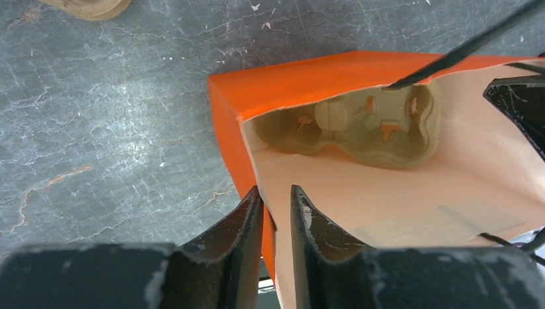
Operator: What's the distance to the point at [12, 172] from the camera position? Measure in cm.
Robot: 33.0 centimetres, roughly.
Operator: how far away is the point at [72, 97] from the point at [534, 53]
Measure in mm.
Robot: roughly 702 millimetres
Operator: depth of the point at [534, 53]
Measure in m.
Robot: The camera is 0.478 metres from the point at [534, 53].
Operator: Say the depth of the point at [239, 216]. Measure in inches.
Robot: The depth is 3.9 inches.
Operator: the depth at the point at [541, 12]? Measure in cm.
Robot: The depth is 45.7 centimetres.
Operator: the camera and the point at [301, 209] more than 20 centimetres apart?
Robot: no
